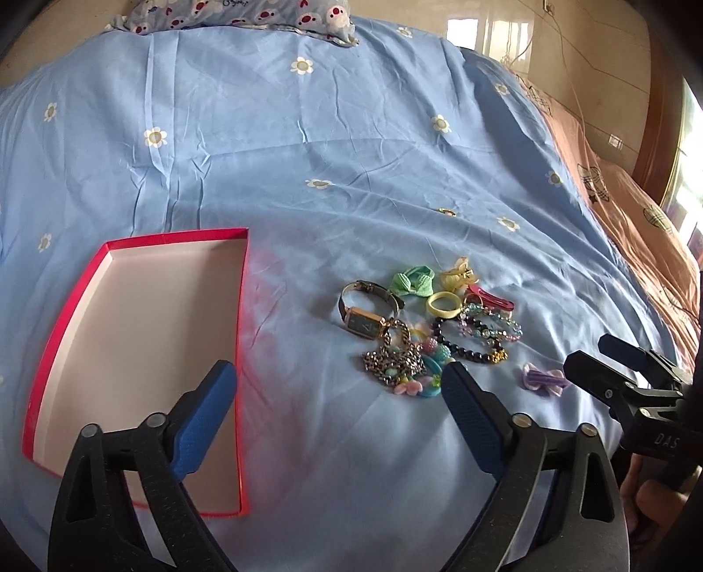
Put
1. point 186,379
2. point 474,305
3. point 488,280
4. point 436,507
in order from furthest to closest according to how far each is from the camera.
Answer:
point 488,280
point 474,305
point 186,379
point 436,507

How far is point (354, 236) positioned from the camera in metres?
0.322

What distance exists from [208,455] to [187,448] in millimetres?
114

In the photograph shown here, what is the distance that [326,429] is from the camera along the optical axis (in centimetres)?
16.6

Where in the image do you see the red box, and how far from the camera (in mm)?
(131,330), 205 mm

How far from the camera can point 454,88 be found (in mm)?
500

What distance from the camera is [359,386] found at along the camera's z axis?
194mm

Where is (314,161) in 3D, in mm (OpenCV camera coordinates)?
(-45, -232, 450)

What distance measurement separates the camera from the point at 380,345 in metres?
0.225

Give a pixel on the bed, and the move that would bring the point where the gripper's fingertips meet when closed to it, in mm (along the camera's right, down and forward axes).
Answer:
(307,154), offset (-58, -283, 321)

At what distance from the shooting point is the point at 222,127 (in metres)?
0.404

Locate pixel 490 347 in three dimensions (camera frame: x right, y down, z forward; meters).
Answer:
(0.142, 0.055, 0.221)

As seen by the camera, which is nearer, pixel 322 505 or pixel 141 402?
pixel 322 505

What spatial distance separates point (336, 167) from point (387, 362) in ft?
1.205

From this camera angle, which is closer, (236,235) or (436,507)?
(436,507)

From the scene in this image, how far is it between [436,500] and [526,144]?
2.414 ft

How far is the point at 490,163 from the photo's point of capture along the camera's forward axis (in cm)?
51.3

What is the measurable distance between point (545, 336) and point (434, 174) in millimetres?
382

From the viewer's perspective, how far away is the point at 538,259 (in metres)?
0.306
